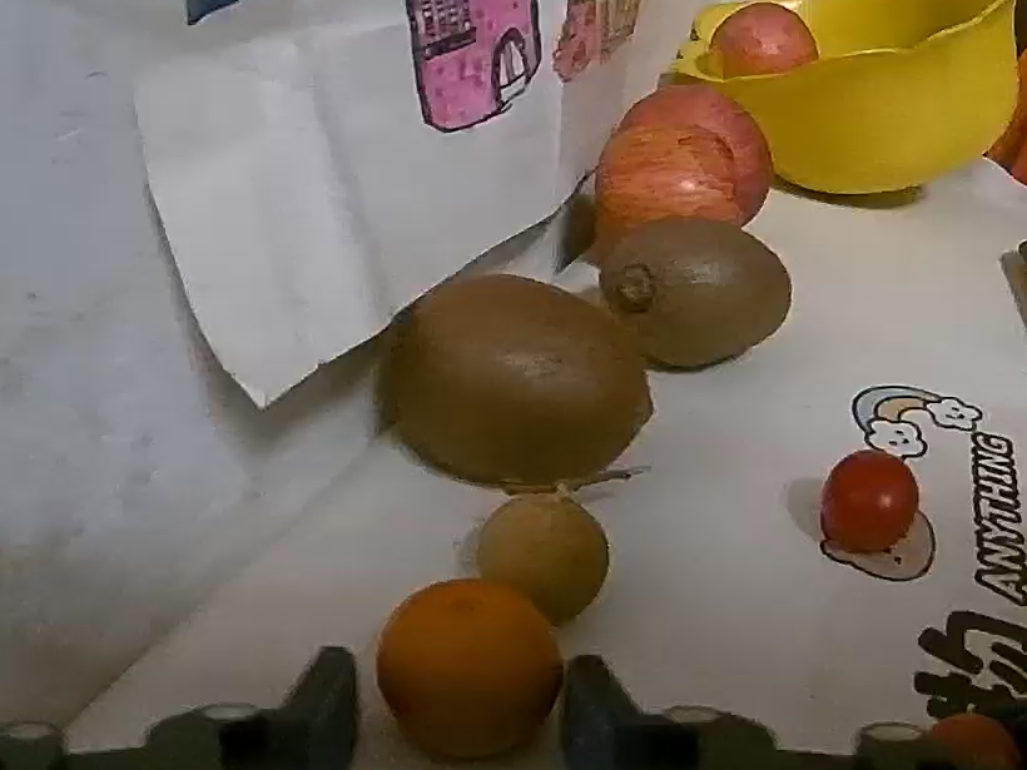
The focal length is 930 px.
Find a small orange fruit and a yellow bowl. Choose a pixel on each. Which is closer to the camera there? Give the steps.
Small orange fruit: pixel (467, 665), depth ≈ 15.0 cm
Yellow bowl: pixel (906, 94), depth ≈ 38.8 cm
Compare the depths: 15.0 < 38.8
Answer: small orange fruit
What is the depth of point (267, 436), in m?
0.205
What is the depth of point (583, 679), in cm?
13.2
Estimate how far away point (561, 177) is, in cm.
31.8
